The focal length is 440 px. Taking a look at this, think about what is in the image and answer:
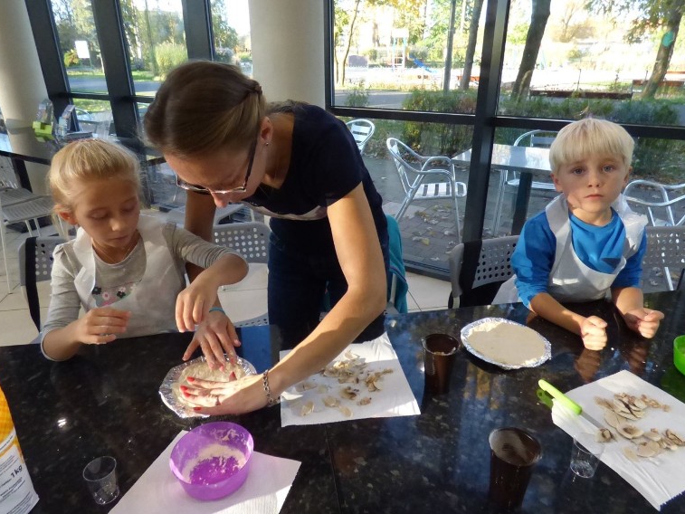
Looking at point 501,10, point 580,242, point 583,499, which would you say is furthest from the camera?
point 501,10

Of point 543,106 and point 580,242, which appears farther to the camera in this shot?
point 543,106

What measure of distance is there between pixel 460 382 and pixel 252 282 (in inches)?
90.5

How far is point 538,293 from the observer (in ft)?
4.01

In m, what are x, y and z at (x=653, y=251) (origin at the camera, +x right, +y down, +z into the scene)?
(1.13, -0.02, 1.63)

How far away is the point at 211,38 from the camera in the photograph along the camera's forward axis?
3.59 meters

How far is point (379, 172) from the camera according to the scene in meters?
3.33

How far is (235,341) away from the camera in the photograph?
104cm

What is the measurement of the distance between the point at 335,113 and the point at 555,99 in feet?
4.47

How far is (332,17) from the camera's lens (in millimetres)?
2911

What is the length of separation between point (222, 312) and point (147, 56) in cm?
370

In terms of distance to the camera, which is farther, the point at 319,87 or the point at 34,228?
the point at 34,228

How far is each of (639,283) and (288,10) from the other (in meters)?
2.11

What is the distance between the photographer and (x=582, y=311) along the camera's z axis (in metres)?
1.21

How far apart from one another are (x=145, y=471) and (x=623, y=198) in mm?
1502

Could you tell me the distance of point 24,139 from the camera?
3.45 meters

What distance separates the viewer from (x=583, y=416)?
0.84 meters

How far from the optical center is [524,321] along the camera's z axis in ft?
3.79

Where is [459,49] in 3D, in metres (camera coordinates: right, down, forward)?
(0.67, -1.19, 2.56)

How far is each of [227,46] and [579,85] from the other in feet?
8.45

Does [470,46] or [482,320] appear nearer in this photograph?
[482,320]

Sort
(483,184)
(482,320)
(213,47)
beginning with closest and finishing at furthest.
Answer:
(482,320) < (483,184) < (213,47)

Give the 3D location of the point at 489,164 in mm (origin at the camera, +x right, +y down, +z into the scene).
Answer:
(881, -558, 2692)
